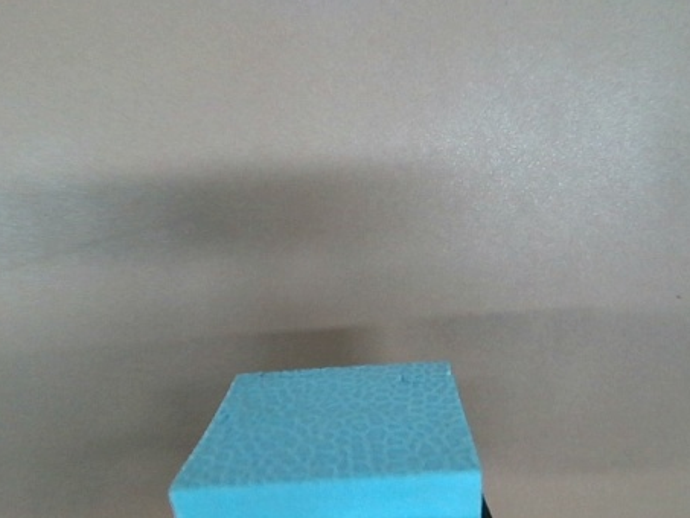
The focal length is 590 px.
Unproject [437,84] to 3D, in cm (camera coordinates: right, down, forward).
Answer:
(3.5, -6.4, 21.8)

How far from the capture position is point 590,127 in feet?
0.705

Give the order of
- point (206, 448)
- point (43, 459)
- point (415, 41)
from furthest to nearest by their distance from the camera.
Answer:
1. point (43, 459)
2. point (415, 41)
3. point (206, 448)

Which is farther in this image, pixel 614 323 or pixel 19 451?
pixel 19 451

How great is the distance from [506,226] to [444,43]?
0.234ft

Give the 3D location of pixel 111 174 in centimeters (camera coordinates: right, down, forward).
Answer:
(-8.9, -3.2, 23.3)

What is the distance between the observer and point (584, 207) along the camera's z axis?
0.219 m

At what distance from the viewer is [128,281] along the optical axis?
23.7cm

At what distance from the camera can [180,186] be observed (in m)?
0.231

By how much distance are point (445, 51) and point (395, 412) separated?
5.57 inches

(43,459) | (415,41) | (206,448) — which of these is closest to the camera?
(206,448)

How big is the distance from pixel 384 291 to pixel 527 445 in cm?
8.6

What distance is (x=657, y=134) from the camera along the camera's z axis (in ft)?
0.699

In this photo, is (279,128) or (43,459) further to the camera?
(43,459)

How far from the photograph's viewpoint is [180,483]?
0.113m

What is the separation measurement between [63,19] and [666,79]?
0.736ft

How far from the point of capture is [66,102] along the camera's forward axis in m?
0.231

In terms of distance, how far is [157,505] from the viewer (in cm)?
24.8

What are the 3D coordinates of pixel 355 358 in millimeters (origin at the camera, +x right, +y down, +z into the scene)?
(4, 40, 233)

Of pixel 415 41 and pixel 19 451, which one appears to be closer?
pixel 415 41

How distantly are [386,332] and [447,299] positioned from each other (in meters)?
0.027

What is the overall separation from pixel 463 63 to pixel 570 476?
0.552ft

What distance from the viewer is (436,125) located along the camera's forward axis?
220mm
